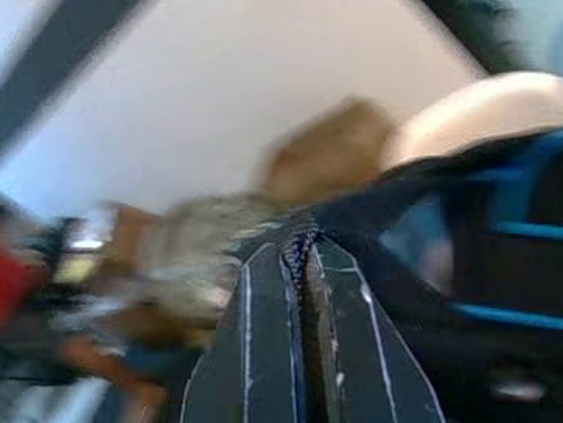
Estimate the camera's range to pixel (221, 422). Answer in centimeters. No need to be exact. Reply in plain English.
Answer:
In camera coordinates, pixel (221, 422) has a depth of 7 cm.
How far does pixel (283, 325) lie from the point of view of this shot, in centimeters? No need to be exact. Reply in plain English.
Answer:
Measured from the camera, pixel (283, 325) is 8 cm away.
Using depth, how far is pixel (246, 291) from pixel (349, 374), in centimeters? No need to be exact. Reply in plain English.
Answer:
Straight-line distance, pixel (246, 291) to pixel (349, 374): 2 cm.
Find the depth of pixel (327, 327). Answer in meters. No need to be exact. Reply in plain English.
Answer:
From where the picture was taken, pixel (327, 327) is about 0.08 m away.
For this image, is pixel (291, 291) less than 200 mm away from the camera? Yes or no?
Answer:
Yes.
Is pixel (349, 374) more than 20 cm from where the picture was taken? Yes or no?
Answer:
No.
